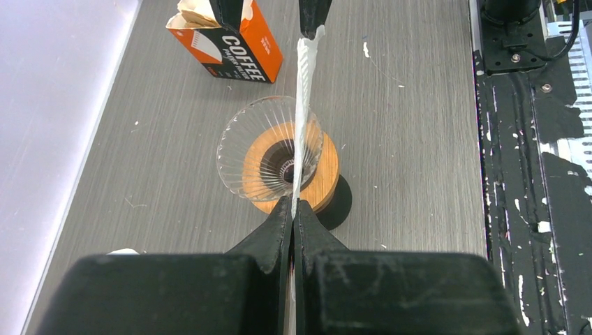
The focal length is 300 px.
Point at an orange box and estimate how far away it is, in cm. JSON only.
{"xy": [239, 55], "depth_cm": 46.7}
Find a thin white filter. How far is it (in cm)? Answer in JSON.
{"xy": [307, 45], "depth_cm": 12.1}
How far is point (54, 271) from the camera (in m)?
0.54
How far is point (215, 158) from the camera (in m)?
0.51
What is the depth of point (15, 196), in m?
0.53
